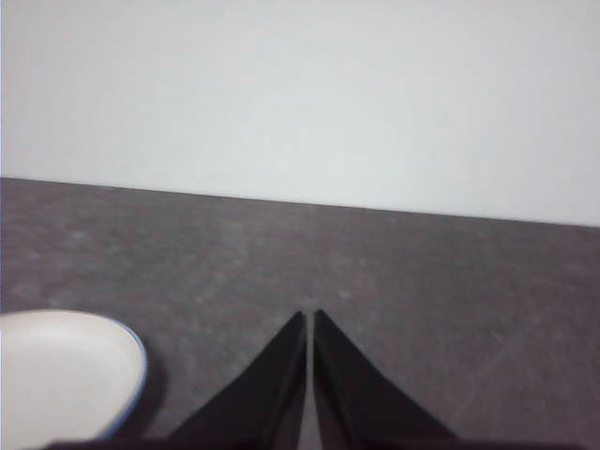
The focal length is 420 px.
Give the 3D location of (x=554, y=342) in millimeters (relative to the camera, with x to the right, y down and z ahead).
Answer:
(251, 121, 432)

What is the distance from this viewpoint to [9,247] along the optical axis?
1.939ft

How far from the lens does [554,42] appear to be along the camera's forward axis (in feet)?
1.95

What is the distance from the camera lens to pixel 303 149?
72.0 centimetres

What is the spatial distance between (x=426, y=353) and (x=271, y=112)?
0.46 metres

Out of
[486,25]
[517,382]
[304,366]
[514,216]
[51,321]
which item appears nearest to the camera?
[304,366]

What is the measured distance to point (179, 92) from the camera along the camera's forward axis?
71.6 cm

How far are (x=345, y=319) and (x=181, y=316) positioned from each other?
178 mm

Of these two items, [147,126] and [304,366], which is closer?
[304,366]

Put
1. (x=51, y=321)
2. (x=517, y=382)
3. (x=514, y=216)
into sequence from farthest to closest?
(x=514, y=216) > (x=51, y=321) > (x=517, y=382)

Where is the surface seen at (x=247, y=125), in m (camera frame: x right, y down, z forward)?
(-0.103, -0.168, 0.719)

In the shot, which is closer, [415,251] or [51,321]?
[51,321]

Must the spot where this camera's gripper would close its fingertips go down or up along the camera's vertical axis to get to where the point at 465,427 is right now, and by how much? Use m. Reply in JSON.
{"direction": "down", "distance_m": 0.132}

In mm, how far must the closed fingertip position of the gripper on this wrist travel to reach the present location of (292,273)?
424

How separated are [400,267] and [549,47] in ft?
1.24

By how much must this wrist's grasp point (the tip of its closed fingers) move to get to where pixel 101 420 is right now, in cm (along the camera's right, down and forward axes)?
(-15.8, 12.0, 20.0)

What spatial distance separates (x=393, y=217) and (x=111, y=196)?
0.51 meters

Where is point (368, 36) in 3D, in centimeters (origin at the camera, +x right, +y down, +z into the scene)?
(9.1, -27.9, 63.1)

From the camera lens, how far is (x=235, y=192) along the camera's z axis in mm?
777

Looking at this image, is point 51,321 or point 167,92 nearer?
point 51,321

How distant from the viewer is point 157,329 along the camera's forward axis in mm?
440

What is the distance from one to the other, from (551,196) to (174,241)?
1.949ft

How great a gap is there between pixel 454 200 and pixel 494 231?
3.23 inches

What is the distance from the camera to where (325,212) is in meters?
0.73

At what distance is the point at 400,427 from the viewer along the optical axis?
6.8 cm

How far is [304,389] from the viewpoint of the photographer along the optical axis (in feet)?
0.37

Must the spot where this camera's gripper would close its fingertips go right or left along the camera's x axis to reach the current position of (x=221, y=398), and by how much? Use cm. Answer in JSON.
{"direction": "left", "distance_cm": 1.7}
